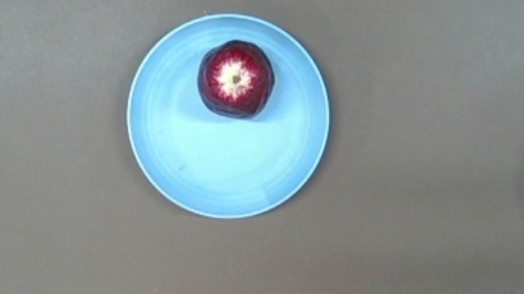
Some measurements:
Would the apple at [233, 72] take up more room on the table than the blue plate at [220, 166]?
no

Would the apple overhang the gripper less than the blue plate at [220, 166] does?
yes

